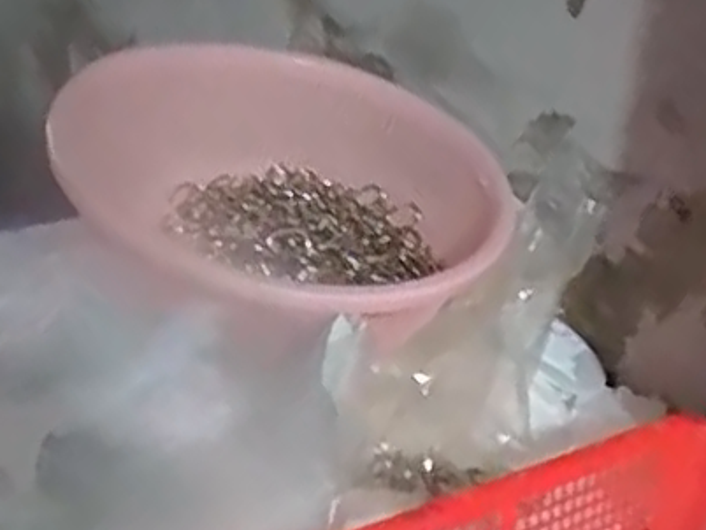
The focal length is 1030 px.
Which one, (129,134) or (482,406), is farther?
(129,134)

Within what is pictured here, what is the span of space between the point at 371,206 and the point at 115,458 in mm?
321

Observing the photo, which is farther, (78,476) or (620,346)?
(620,346)

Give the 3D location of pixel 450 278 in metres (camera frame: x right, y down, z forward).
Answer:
(0.053, 0.007, 0.560)

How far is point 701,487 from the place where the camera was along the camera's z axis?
534 mm

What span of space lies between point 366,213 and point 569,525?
297 millimetres

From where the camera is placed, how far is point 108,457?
0.474m

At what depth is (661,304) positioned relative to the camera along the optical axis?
682mm

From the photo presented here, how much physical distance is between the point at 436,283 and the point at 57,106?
0.826 feet

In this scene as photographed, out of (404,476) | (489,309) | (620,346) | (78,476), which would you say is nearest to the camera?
(78,476)

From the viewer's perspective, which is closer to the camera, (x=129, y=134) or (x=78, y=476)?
(x=78, y=476)

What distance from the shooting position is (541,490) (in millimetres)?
477

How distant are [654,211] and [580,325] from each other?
0.093 meters

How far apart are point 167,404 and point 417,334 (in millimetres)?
195

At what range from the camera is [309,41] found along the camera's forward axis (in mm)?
847

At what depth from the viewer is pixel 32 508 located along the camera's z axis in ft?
1.538

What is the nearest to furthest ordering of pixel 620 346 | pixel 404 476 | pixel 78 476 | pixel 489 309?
pixel 78 476 < pixel 404 476 < pixel 489 309 < pixel 620 346

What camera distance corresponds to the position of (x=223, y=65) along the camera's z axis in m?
0.699

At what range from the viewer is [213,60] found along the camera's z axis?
2.263ft

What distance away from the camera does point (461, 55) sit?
82.6 cm

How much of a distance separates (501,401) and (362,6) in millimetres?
420

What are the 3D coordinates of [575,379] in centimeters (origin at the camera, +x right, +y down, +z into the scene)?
(14.5, 7.6, 67.8)

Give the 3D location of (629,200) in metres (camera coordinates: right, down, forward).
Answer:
(0.180, -0.041, 0.681)
